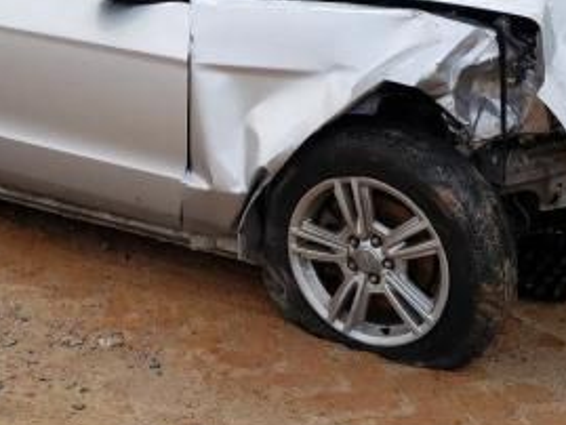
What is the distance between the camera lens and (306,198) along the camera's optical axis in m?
3.83

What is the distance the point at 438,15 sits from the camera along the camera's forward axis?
3658 mm

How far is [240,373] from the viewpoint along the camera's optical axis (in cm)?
382

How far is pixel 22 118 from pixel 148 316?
2.84 feet

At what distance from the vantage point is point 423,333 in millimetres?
3782

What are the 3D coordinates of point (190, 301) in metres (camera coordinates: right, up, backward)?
(-0.33, -0.32, -4.32)

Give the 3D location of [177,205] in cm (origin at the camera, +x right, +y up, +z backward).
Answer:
(-36, 3, -408)

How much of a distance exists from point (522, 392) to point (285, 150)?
3.36 ft

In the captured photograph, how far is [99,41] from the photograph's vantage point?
4.07 metres

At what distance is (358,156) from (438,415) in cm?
79

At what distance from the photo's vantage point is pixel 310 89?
3724 millimetres

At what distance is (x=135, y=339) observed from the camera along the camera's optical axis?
4.05 m

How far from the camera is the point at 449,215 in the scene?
359 centimetres

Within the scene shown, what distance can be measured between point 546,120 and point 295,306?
3.30 feet

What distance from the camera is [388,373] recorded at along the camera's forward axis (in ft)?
12.5

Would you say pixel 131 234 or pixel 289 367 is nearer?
pixel 289 367

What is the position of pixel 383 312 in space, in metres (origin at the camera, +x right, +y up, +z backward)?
(0.32, -0.32, -3.96)

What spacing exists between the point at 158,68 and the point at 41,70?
523mm

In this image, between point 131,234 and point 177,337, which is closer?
point 177,337

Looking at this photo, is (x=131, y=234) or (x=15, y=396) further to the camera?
(x=131, y=234)

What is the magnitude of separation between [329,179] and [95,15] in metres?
1.03
